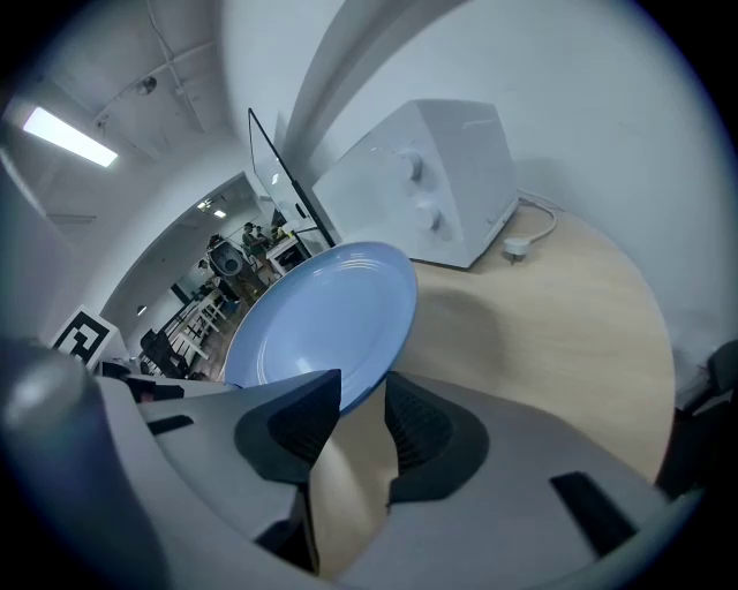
hey which is further back, the point at (464, 190) or the point at (494, 270) point at (494, 270)
Depth comparison between the point at (513, 191) and the blue plate at (324, 318): which is farther? point at (513, 191)
If I drew a straight line from the blue plate at (324, 318) to the point at (483, 312), how long would it be, in centimetres? Number only. 19.6
